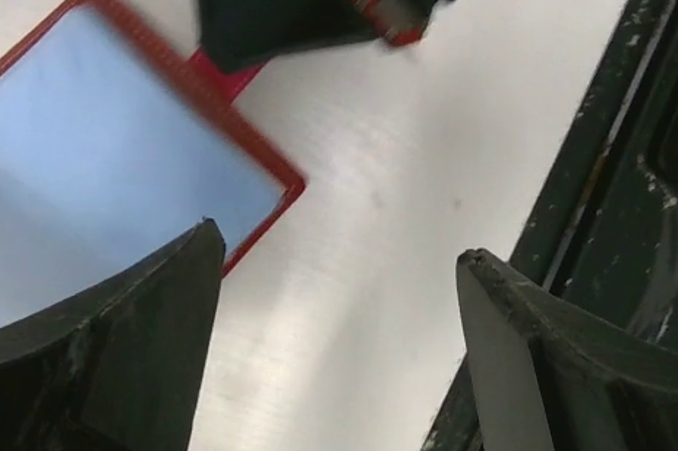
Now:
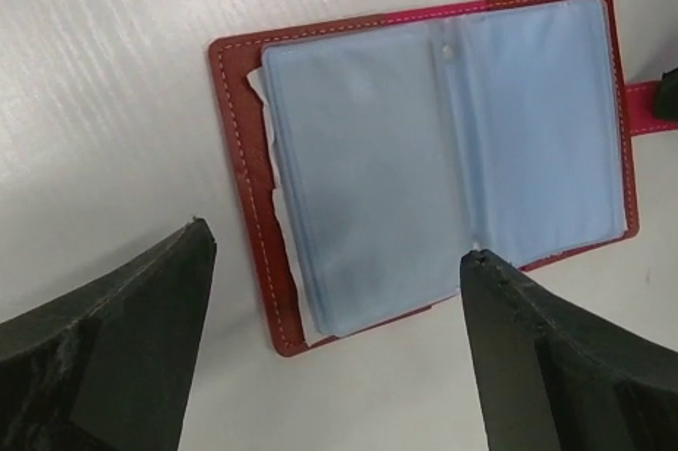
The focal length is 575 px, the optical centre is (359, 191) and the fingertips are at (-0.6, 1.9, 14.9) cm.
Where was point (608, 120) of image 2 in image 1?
[180, 111]
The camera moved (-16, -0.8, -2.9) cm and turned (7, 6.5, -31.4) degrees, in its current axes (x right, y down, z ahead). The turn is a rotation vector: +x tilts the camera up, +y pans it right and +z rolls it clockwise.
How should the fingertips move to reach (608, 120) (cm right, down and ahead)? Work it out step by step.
Match in image 1: (180, 111)
Lens distortion: small
With the camera's turn undone = (180, 111) rotated by (-7, -6.5, 31.4) degrees = (165, 76)
Shift in x = 165 - 608 = -443 px
Pixels from centre = 165 - 359 = -194 px
Depth = (focal length × move right - pixels from centre × move ahead) / shift = (575 × (-16) - (-194) × (-2.9)) / (-443) = (-9200 - 562.6) / (-443) = -9762.6 / (-443) = 22.0 cm
Right of the camera = (x - centre x) × depth / focal length = (608 - 359) × 22.0 / 575 = 9.5 cm
Down from the camera = (y - centre y) × depth / focal length = (120 - 191) × 22.0 / 575 = -2.7 cm
From the fingertips = (right, down, depth) - fingertips = (9.5, -2.7, 22.0) - (-0.6, 1.9, 14.9) = (10.1, -4.6, 7.1) cm
Between the fingers? no
